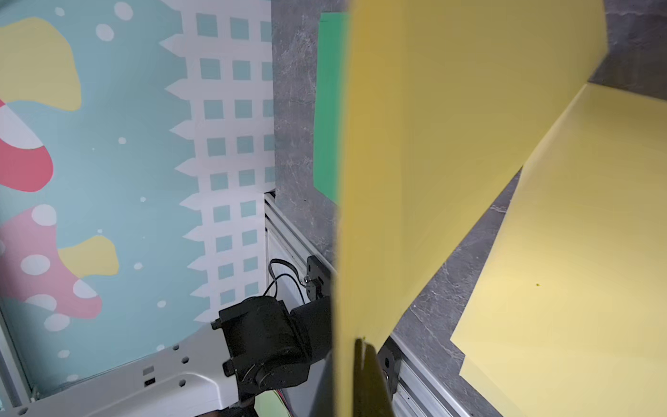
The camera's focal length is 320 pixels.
Distance of the spot at [335, 73] from the lens (m)? Roughly is fine. 0.35
Distance of the spot at [646, 47] from the lens (m)? Roughly is fine. 0.13
Distance of the spot at [63, 243] from the lens (m)? Roughly is fine. 0.51
Distance of the spot at [620, 42] from the lens (m)? Roughly is fine. 0.14
Distance of the spot at [25, 50] from the lens (m)? Roughly is fine. 0.41
Distance of the spot at [662, 410] from the lens (m)? Roughly is fine. 0.15
